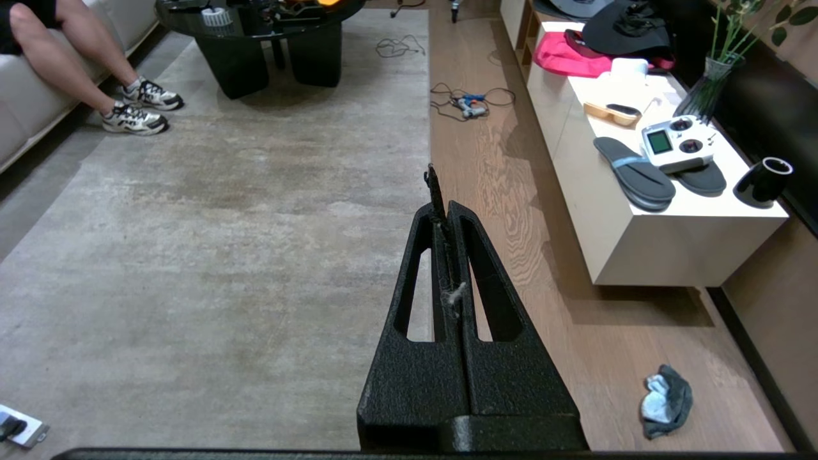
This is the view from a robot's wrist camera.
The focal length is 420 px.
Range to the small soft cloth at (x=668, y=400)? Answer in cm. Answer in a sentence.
Looking through the camera, the small soft cloth at (x=668, y=400) is about 105.9 centimetres away.

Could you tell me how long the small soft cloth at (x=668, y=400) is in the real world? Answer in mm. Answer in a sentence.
From one end to the other, the small soft cloth at (x=668, y=400) is roughly 182 millimetres.

